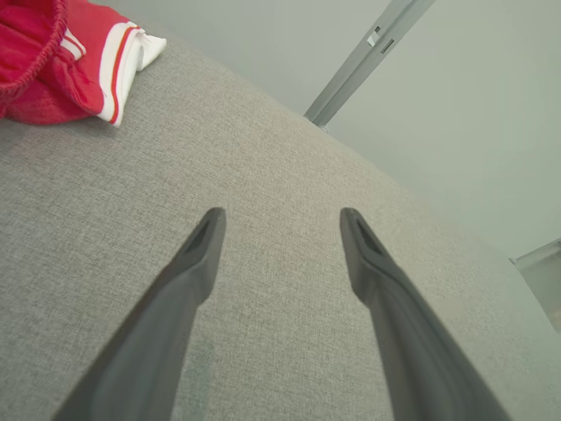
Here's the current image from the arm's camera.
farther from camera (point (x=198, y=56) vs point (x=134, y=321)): point (x=198, y=56)
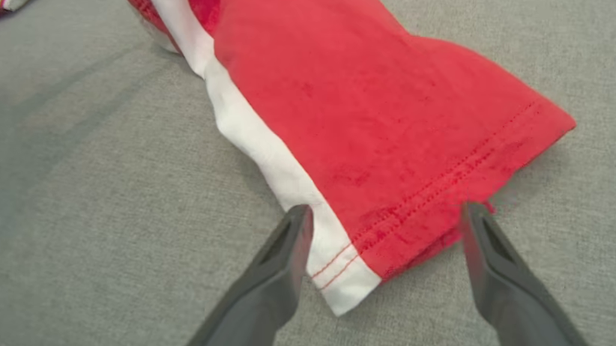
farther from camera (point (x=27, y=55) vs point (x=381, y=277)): point (x=27, y=55)
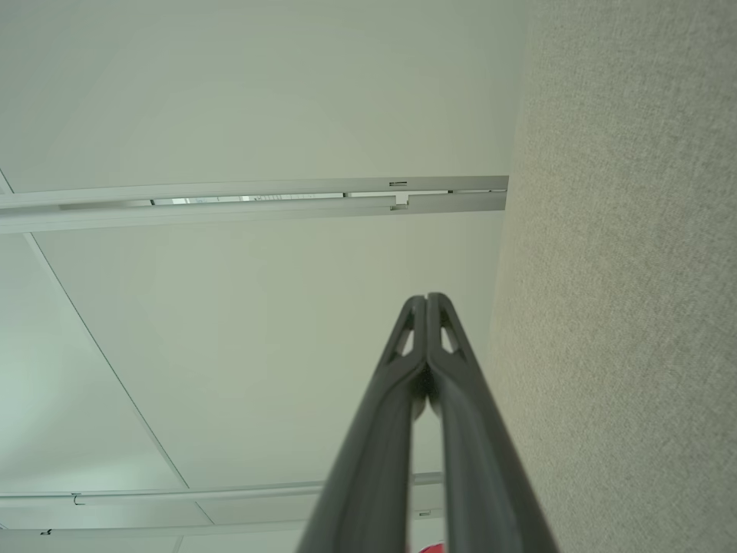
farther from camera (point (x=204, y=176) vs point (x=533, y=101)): point (x=204, y=176)
